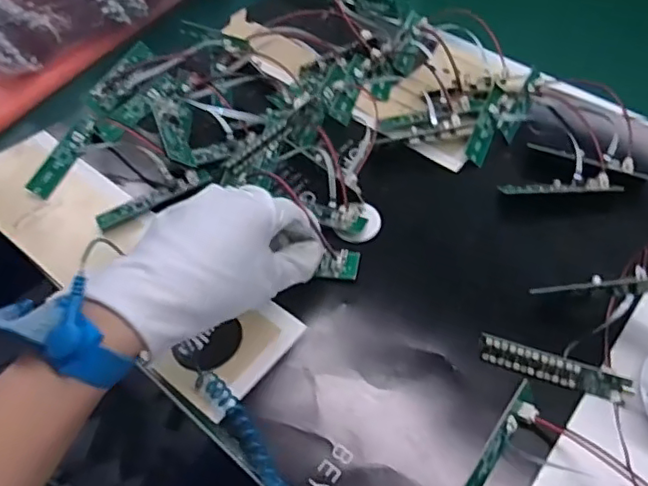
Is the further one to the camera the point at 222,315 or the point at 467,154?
the point at 467,154

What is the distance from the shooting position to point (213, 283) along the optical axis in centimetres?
31.3

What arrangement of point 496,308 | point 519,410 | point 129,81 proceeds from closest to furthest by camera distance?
point 519,410 < point 496,308 < point 129,81

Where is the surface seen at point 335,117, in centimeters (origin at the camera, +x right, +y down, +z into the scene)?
(1.0, -10.1, 46.9)

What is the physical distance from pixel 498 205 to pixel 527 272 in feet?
0.20

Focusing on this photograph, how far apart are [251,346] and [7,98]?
33.3 cm

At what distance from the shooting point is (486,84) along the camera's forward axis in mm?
472

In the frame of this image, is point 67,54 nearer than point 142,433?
Yes

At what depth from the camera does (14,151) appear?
0.47 m

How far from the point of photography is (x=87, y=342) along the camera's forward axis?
0.893ft

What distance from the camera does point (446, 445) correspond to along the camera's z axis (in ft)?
1.03

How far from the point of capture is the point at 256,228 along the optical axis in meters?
0.33

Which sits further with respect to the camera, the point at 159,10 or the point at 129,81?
the point at 159,10

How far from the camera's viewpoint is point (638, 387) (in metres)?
0.31

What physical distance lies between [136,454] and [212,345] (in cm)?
37.0

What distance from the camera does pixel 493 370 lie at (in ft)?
1.10

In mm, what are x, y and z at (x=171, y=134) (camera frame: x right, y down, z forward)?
(-111, -81, 445)

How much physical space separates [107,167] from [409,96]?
0.25 meters

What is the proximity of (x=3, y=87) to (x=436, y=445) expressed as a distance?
46.3 cm

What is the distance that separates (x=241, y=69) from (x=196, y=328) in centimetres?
27.4

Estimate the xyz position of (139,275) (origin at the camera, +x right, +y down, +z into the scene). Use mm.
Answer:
(-88, 15, 295)

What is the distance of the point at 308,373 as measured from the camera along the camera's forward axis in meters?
0.34

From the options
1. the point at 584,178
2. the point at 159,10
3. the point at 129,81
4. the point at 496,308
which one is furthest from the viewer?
the point at 159,10
